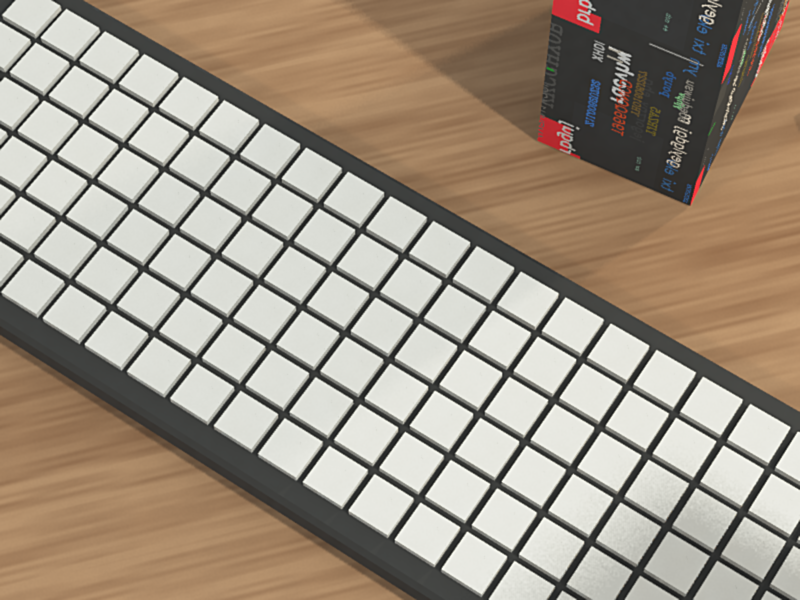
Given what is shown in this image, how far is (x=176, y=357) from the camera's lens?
0.713 meters

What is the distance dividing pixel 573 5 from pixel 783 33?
14.3 centimetres

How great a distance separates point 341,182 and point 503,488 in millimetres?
134

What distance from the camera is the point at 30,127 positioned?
0.757m

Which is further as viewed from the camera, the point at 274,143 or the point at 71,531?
the point at 274,143

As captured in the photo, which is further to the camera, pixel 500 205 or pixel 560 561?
pixel 500 205

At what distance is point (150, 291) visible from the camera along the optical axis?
72.5 centimetres

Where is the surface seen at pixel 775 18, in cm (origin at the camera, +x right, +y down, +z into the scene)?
(14.3, -10.7, 76.3)

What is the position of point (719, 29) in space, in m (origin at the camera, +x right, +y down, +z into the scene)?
(0.106, -0.089, 0.663)

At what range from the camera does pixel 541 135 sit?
771mm

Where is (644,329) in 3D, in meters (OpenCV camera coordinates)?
(0.088, 0.011, 0.721)

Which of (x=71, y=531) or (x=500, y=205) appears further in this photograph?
(x=500, y=205)

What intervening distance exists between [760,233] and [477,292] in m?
0.116

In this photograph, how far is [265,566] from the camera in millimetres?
698

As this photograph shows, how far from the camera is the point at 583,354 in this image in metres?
0.716

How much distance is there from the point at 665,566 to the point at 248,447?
149mm

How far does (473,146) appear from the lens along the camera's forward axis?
77.6 centimetres

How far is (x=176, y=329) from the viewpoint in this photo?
718 millimetres

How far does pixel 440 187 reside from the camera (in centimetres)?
76.7

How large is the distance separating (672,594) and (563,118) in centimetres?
18.7

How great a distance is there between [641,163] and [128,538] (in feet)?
0.772
